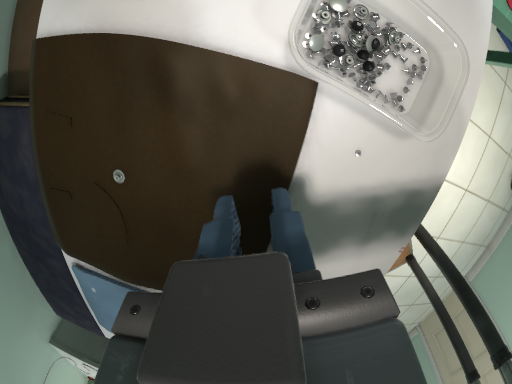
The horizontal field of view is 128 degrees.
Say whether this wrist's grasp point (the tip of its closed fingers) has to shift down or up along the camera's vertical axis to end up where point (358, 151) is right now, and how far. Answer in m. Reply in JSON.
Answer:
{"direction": "up", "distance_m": 0.058}

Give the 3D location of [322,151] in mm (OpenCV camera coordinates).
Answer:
(73, -44, 241)

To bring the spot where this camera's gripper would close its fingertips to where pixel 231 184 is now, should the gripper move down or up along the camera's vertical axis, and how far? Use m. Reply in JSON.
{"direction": "up", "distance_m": 0.020}

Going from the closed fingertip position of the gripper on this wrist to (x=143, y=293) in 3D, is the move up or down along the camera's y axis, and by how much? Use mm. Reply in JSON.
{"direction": "down", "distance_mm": 26}

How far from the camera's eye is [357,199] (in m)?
0.270

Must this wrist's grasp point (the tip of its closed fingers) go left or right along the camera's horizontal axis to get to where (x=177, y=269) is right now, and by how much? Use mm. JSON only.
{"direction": "left", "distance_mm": 19}

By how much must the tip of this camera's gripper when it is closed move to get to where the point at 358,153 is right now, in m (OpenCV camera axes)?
(0.115, -0.055, 0.079)

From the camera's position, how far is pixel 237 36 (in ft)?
0.605

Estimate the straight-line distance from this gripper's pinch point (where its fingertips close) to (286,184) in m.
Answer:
0.097

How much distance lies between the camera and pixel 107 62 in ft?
0.587

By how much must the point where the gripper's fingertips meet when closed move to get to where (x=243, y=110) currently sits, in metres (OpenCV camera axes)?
(-0.011, -0.090, 0.053)

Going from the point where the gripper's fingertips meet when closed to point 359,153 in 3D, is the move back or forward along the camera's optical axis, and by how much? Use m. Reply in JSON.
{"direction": "forward", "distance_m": 0.078}

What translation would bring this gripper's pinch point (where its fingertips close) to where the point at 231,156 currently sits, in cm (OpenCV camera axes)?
(-2.5, -4.9, 7.6)

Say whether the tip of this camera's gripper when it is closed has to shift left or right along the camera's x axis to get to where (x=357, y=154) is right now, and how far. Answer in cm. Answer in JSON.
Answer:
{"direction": "right", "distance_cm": 11.6}

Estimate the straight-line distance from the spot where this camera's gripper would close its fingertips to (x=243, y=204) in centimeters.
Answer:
10.7

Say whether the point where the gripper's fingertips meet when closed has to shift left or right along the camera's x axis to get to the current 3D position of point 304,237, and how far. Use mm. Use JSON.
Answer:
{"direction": "right", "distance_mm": 23}

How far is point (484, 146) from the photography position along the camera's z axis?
92.0 centimetres
